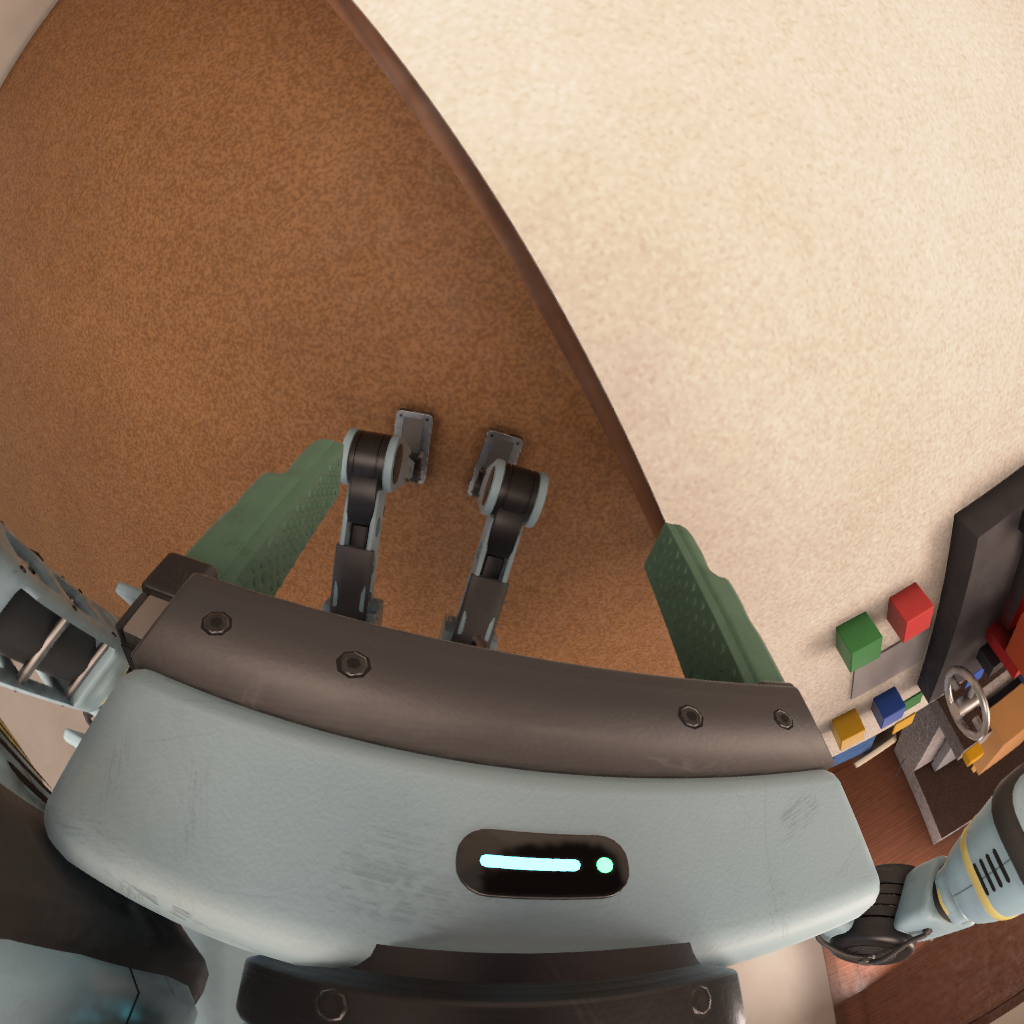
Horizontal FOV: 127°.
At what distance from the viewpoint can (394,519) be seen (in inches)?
50.32

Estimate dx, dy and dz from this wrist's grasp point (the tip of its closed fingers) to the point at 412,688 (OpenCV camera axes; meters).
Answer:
(-0.010, 0.024, -0.097)

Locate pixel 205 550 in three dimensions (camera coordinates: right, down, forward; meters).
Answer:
(-0.063, 0.008, 0.080)

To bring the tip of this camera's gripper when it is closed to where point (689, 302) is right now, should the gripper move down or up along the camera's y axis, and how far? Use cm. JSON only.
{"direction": "up", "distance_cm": 13.6}

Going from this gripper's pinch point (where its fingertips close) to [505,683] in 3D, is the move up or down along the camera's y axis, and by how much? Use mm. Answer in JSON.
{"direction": "down", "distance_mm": 25}

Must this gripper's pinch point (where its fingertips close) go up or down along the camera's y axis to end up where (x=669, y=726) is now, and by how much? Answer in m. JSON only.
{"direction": "down", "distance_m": 0.033}

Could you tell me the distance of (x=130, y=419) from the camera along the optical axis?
1088 millimetres

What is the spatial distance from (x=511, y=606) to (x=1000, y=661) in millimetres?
1305

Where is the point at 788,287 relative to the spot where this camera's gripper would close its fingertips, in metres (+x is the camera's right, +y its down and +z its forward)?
(0.194, -0.154, 0.099)

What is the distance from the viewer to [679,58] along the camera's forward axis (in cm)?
17.2

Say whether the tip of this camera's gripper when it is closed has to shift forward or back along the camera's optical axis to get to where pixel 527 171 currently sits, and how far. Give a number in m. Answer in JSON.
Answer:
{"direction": "forward", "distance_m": 0.070}

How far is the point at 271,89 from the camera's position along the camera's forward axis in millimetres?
636

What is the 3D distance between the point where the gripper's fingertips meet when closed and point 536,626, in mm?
1408

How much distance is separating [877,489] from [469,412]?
0.916 meters

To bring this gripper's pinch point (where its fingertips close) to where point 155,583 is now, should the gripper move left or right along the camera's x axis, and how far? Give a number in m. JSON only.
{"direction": "left", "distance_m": 0.061}

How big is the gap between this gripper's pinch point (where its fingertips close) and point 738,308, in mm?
234

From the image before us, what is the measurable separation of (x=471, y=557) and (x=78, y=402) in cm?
148.2

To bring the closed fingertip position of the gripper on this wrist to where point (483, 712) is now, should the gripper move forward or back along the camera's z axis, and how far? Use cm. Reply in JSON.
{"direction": "back", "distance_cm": 9.7}

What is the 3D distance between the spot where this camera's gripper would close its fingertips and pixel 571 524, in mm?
1140

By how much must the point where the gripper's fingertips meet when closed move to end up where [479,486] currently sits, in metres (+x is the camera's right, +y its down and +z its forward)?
(-0.076, -0.060, 0.953)
